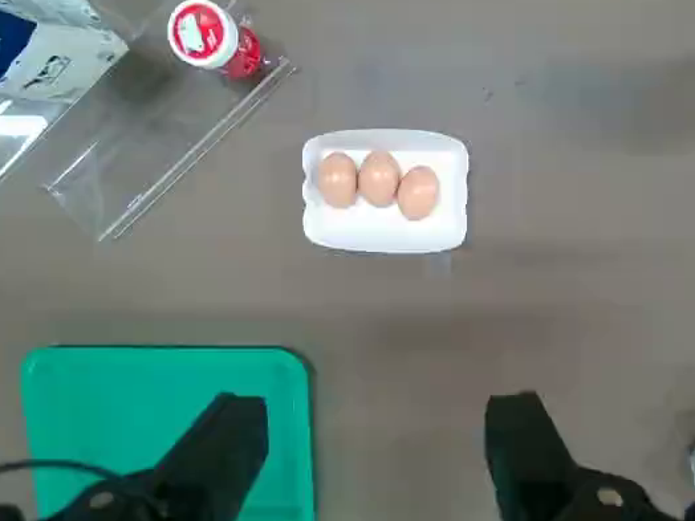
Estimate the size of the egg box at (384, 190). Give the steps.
Actual span ≈ 17.3 cm
Edge pixels: (303, 190), (467, 190)
Apparent span = 467 - 303 = 164 px
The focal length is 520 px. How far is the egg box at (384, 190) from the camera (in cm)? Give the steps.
Depth = focal length * actual span / apparent span = 520 * 17.3 / 164 = 54.9 cm
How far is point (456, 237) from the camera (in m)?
0.55
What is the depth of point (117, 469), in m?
0.62
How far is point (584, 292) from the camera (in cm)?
57.6
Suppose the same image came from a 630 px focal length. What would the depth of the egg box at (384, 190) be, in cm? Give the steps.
Depth = focal length * actual span / apparent span = 630 * 17.3 / 164 = 66.5 cm
